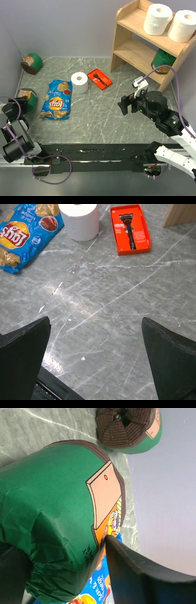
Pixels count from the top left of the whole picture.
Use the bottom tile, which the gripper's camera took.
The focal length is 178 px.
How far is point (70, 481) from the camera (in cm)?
11.5
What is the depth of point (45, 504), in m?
0.10
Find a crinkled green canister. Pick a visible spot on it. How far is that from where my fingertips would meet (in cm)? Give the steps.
Where the fingertips would meet: pixel (68, 537), depth ≈ 14.9 cm
Crinkled green canister: pixel (40, 515), depth ≈ 9.5 cm
Forward = object depth - fingertip depth = 9.5 - 14.9 = -5.4 cm
Right of the fingertips ≈ -1.3 cm
Down from the fingertips ≈ -1.8 cm
Total distance = √(forward² + right² + down²) = √((-5.4)² + (-1.3)² + (-1.8)²) = 5.8 cm
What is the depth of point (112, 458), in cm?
43.4
